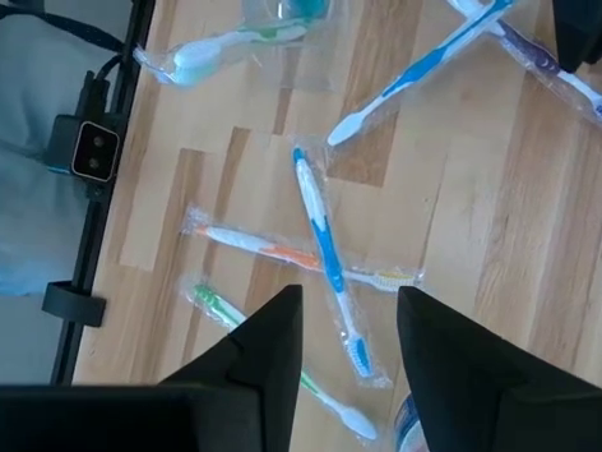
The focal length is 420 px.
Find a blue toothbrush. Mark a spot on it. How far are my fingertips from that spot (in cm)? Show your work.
Where the fingertips would meet: at (351, 302), depth ~ 10.9 cm
Blue toothbrush: at (309, 190), depth ~ 32.8 cm
Ahead = object depth - fingertip depth = 32.8 - 10.9 = 21.9 cm
Right of the fingertips ~ -1.2 cm
Down from the fingertips ~ -5.1 cm
Total distance = sqrt(ahead**2 + right**2 + down**2) = sqrt(21.9**2 + (-1.2)**2 + (-5.1)**2) = 22.5 cm
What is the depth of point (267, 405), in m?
0.063
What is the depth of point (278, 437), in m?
0.074
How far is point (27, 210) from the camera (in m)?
0.614
